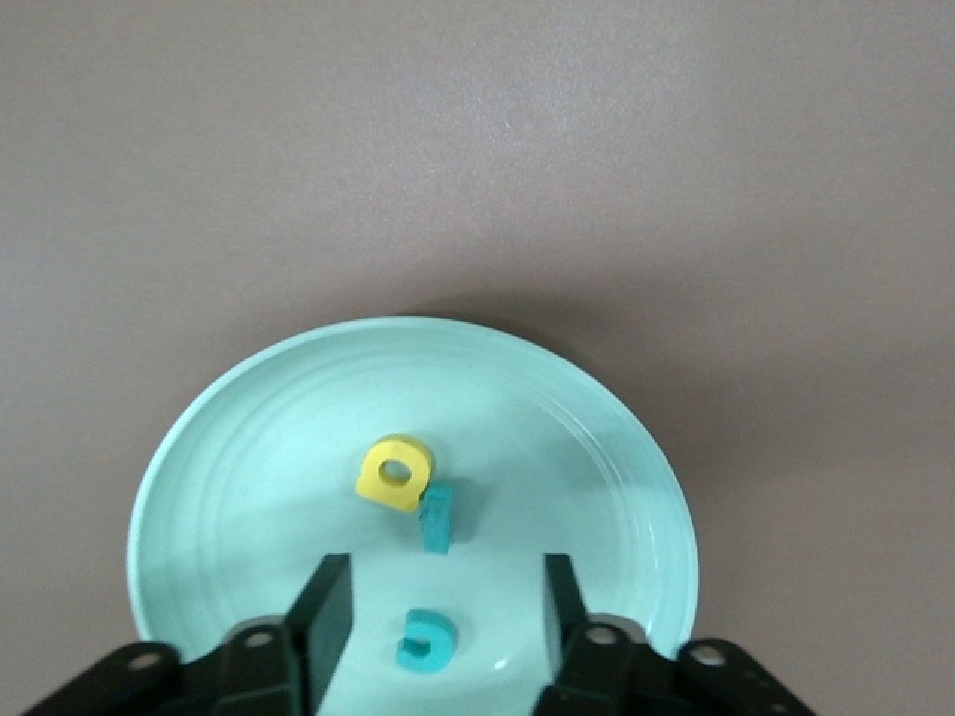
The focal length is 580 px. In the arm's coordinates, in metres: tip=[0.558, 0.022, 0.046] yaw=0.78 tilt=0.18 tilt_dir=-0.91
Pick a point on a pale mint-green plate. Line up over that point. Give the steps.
Pale mint-green plate: at (246, 498)
Going straight down, the gripper lands at: (455, 508)
Error right in the picture ≈ -0.077 m
Error up in the picture ≈ 0.002 m
Picture right, in the arm's axes = (cos(yaw), sin(yaw)) = (cos(0.78), sin(0.78)) = (0.711, 0.703)
Picture up, in the arm's axes = (-sin(yaw), cos(yaw)) = (-0.703, 0.711)
Move = error right * picture right + error up * picture up = -0.077 * (0.711, 0.703) + 0.002 * (-0.703, 0.711) = (-0.056, -0.053) m
Goal = tip + move = (0.558, 0.022) + (-0.056, -0.053) = (0.502, -0.031) m
Length of the move = sqrt((-0.056)^2 + (-0.053)^2) = 0.077 m
Lined up before moving (within 0.02 m)? 0.077 >= 0.02, so no
